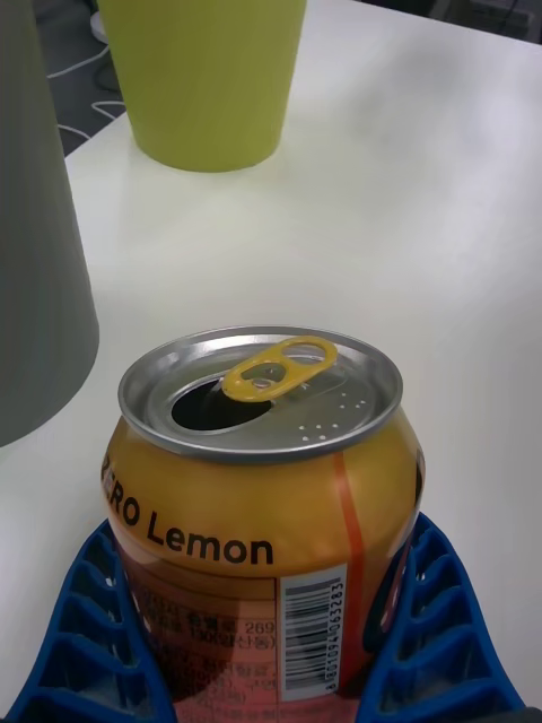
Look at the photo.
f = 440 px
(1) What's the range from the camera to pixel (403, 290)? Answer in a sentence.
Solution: Its depth is about 36.1 cm.
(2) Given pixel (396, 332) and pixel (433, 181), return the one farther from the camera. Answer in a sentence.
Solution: I'd go with pixel (433, 181).
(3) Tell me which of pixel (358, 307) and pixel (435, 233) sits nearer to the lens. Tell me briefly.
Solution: pixel (358, 307)
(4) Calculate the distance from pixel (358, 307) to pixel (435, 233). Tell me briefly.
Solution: roughly 13.1 cm
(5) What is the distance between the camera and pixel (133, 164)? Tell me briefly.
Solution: Roughly 43.7 cm.
